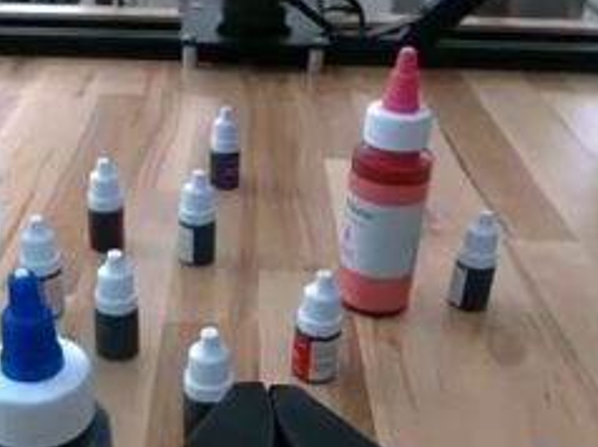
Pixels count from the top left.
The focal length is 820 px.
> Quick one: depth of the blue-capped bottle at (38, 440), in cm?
18.4
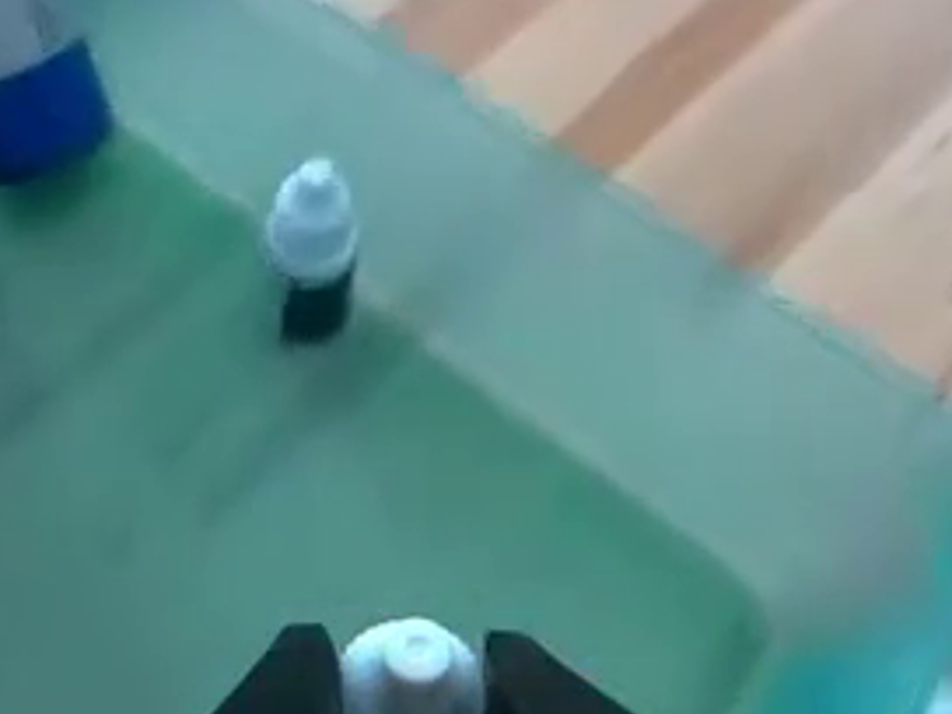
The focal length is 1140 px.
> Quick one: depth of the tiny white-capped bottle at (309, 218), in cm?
21.4
